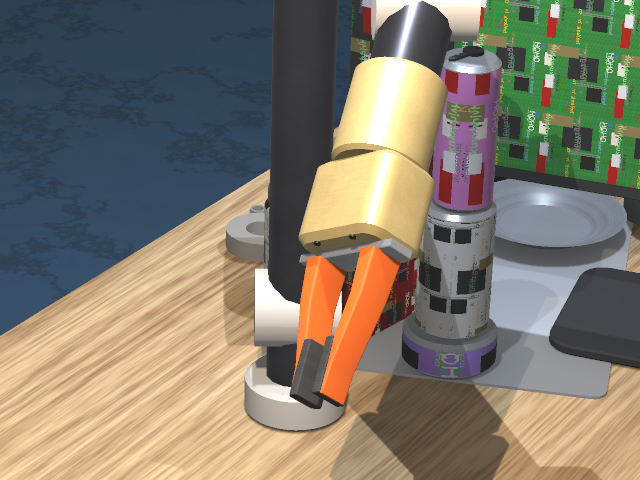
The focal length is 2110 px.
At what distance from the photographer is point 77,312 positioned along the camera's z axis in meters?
1.964

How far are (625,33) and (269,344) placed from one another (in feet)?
1.374

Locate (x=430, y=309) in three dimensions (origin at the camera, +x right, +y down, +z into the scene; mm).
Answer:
(97, 61, 1847)

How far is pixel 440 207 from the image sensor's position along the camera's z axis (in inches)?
71.53

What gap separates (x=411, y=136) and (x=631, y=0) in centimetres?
50.2

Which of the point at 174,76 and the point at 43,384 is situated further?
the point at 174,76

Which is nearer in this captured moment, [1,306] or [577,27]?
[577,27]

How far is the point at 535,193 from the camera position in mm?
2195

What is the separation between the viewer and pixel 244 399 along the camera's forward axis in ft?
5.952

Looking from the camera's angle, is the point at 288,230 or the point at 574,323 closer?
the point at 288,230

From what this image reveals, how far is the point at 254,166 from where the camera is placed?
3798 mm

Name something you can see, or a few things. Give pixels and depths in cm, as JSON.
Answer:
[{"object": "can", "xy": [455, 273], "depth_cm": 182.3}, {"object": "plate", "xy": [554, 215], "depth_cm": 216.4}]

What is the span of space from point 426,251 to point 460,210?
52mm

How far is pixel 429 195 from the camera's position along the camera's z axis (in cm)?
139.7

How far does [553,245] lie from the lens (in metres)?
2.071

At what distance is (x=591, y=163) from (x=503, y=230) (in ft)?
0.763

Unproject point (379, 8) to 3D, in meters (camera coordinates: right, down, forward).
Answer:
(0.041, -0.159, 1.445)

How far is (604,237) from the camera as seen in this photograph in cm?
208.8
